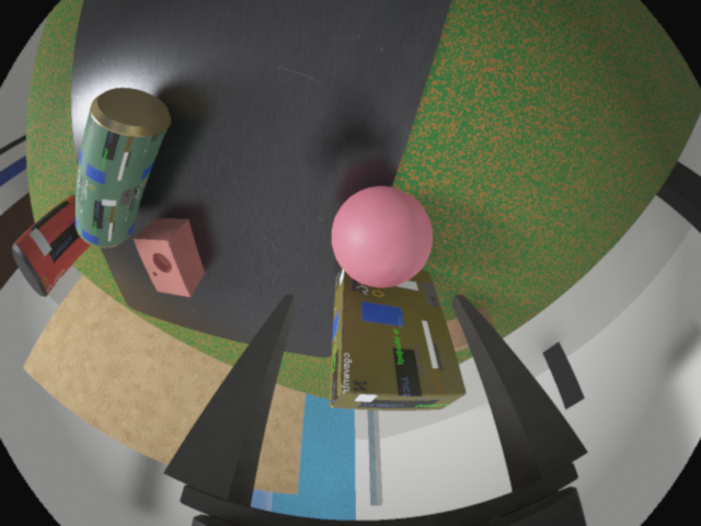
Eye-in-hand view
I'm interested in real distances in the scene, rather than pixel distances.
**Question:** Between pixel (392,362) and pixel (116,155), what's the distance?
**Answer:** Approx. 21.6 cm

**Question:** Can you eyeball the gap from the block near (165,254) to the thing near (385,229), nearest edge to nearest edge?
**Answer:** Approx. 13.4 cm

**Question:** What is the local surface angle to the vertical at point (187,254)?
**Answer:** Approx. 0°

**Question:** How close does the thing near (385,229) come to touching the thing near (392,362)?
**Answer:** Approx. 1.0 cm

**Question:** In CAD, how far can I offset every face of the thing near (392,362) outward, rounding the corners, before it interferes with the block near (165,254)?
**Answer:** Approx. 14.0 cm

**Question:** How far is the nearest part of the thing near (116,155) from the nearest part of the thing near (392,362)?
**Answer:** Approx. 17.0 cm

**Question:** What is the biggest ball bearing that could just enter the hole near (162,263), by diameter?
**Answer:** Approx. 2.3 cm

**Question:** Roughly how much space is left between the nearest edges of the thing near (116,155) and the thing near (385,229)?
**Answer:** Approx. 13.5 cm

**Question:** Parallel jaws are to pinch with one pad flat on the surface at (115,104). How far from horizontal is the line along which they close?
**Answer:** Approx. 0°

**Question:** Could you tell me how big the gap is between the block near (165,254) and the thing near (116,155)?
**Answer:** Approx. 0.9 cm

